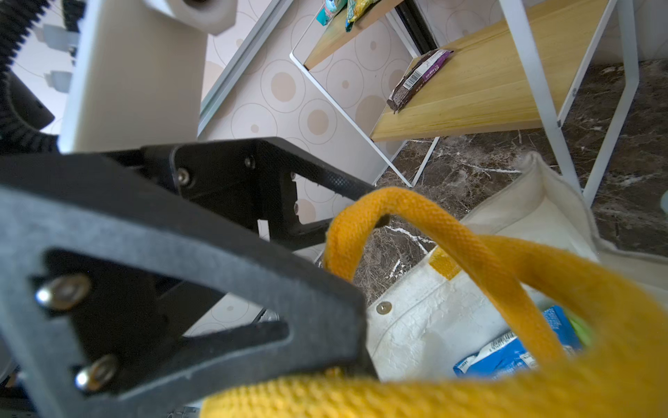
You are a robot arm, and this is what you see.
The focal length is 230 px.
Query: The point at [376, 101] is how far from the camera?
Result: around 25.3 inches
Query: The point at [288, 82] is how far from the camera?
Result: around 21.9 inches
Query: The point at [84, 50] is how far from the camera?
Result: around 2.8 inches
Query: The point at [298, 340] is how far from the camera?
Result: around 2.0 inches
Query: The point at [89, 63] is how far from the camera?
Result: around 2.8 inches
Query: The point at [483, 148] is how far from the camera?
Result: around 18.3 inches
